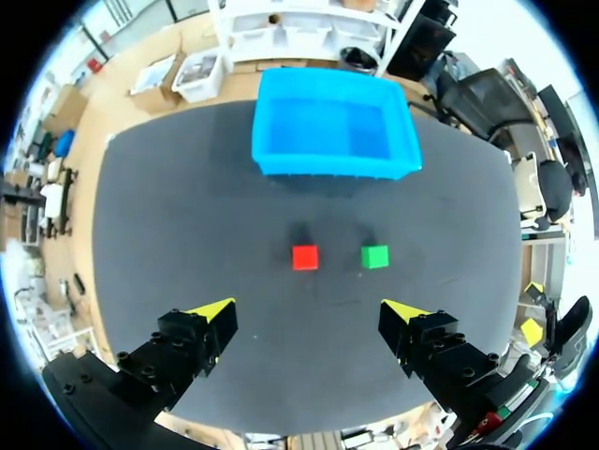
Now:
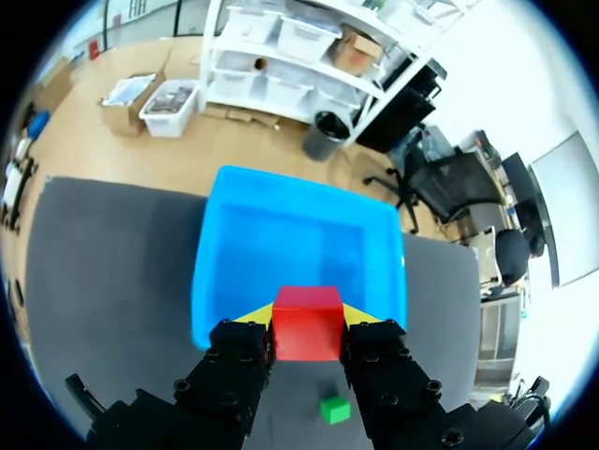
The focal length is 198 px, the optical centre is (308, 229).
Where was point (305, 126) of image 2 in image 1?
[333, 63]
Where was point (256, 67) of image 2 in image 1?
[271, 22]
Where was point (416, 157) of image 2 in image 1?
[444, 79]
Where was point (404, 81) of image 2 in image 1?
[415, 10]
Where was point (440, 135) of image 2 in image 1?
[469, 61]
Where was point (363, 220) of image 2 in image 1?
[378, 101]
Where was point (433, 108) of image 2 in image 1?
[454, 34]
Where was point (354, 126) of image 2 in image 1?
[381, 57]
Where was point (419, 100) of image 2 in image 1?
[438, 28]
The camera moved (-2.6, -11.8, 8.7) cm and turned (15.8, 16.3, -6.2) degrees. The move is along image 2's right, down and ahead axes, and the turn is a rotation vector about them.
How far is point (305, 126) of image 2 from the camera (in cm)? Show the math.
Match in image 1: (333, 63)
Lens distortion: too large to triangulate
Estimated depth ≈ 137.0 cm
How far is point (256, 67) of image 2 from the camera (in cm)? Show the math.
Match in image 1: (271, 22)
Lens distortion: too large to triangulate
Estimated depth ≈ 78.5 cm
